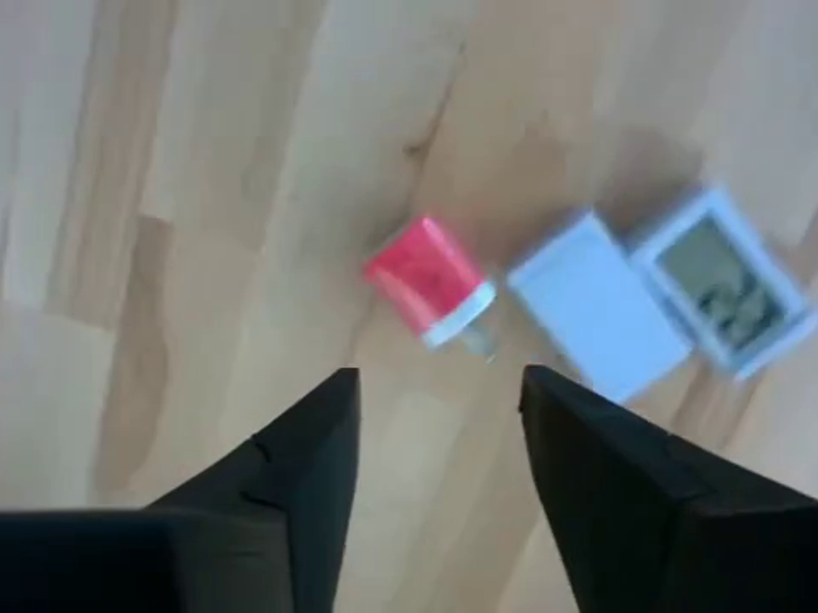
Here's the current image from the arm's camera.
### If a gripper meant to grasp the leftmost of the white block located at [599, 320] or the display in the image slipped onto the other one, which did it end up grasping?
the display

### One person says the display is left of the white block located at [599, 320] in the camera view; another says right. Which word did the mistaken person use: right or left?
left

